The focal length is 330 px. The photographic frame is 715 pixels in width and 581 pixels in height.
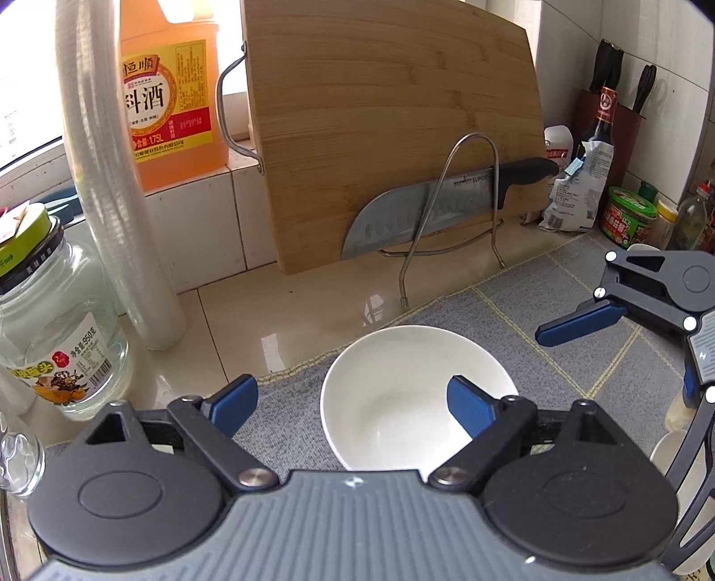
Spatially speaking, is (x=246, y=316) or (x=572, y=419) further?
(x=246, y=316)

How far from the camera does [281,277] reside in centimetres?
32.6

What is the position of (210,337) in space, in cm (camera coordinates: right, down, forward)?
(-12.2, 3.2, 26.4)

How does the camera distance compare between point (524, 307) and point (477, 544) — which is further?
point (524, 307)

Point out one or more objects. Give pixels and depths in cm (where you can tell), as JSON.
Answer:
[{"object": "wire stand", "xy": [495, 195]}, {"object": "big knife", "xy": [464, 203], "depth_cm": 28.9}, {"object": "wooden cutting board", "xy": [393, 116], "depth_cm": 23.9}, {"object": "orange jug", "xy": [170, 98], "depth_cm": 19.6}, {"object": "glass jar", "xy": [58, 330]}]

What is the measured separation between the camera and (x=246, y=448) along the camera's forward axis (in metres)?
0.192

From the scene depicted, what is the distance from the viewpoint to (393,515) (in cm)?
4.3

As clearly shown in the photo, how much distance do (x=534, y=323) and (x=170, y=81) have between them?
0.385 metres

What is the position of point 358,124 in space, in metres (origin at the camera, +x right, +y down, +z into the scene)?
(0.004, -0.133, 0.227)

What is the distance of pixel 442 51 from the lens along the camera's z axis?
24.1 cm

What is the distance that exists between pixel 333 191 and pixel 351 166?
0.95 inches

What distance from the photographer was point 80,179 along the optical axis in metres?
0.144

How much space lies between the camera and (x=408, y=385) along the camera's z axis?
215mm

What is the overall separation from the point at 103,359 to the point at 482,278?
1.169 feet

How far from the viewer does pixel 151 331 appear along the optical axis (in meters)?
0.236

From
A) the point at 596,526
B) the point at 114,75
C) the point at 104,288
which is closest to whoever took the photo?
the point at 596,526

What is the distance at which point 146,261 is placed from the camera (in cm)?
20.9

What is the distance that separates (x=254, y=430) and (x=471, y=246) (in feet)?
1.028
